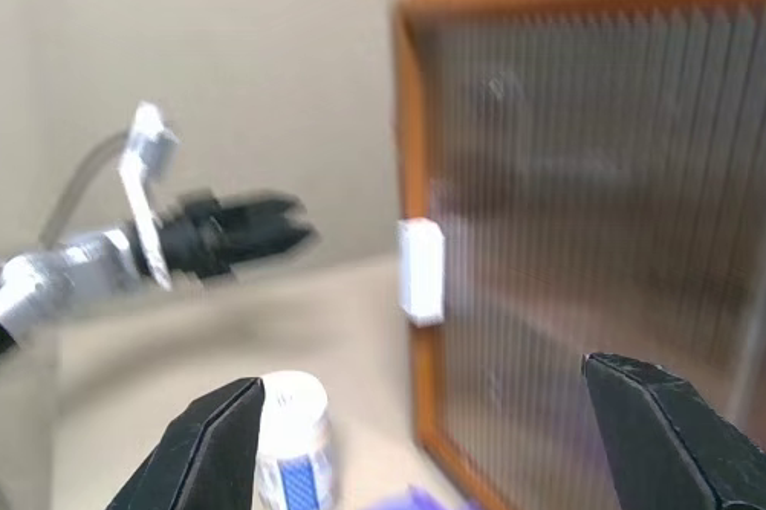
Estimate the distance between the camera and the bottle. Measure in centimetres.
35.5
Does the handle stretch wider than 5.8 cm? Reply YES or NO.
NO
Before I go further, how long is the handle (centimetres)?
6.6
